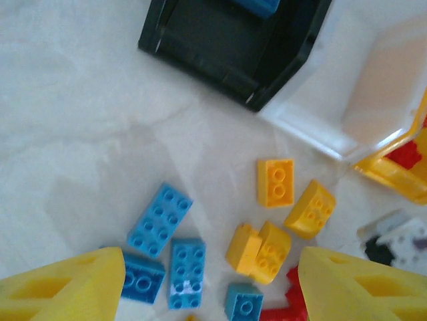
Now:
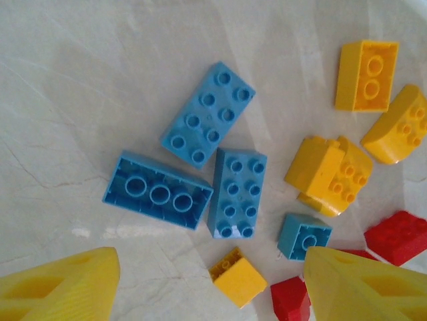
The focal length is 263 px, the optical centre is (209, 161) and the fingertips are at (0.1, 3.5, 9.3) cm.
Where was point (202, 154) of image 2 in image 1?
[156, 249]
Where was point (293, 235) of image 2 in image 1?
[232, 303]
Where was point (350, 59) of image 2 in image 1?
[261, 171]
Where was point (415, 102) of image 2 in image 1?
[316, 195]
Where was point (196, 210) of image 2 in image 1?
[155, 288]
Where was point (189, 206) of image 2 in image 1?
[148, 287]
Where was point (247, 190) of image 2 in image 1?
[192, 270]
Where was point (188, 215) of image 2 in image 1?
[149, 292]
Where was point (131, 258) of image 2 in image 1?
out of view
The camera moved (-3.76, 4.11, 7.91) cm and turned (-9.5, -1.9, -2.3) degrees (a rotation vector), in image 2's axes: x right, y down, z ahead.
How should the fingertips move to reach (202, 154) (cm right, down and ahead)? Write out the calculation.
In image 1: (156, 249)
Lens distortion: small
Corrected for the turn = (156, 249) rotated by (9.5, 1.9, 2.3) degrees = (164, 200)
Disparity in y = 200 - 154 = 46 px
Pixels from centre = 200 - 161 = 39 px
Depth = (focal length * move down - pixels from centre * move ahead) / disparity = (263 * 4.11 - 39 * 7.91) / 46 = (1080.93 - 308.49) / 46 = 772.44 / 46 = 16.8 cm
Right of the camera = (x - centre x) * depth / focal length = (202 - 209) * 16.8 / 263 = -0.4 cm
Down from the camera = (y - centre y) * depth / focal length = (154 - 161) * 16.8 / 263 = -0.4 cm
From the fingertips = (right, down, depth) - fingertips = (-0.4, -0.4, 16.8) - (0.1, 3.5, 9.3) = (-0.5, -3.9, 7.5) cm
Between the fingers? no
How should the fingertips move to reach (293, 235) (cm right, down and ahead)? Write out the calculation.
In image 1: (232, 303)
Lens distortion: small
Corrected for the turn = (232, 303) rotated by (9.5, 1.9, 2.3) degrees = (234, 252)
Disparity in x = 234 - 293 = -59 px
Pixels from centre = 234 - 209 = 25 px
Depth = (focal length * move right - pixels from centre * move ahead) / disparity = (263 * (-3.76) - 25 * 7.91) / (-59) = (-988.88 - 197.75) / (-59) = -1186.63 / (-59) = 20.1 cm
Right of the camera = (x - centre x) * depth / focal length = (293 - 209) * 20.1 / 263 = 6.4 cm
Down from the camera = (y - centre y) * depth / focal length = (235 - 161) * 20.1 / 263 = 5.7 cm
From the fingertips = (right, down, depth) - fingertips = (6.4, 5.7, 20.1) - (0.1, 3.5, 9.3) = (6.3, 2.2, 10.8) cm
Between the fingers? no
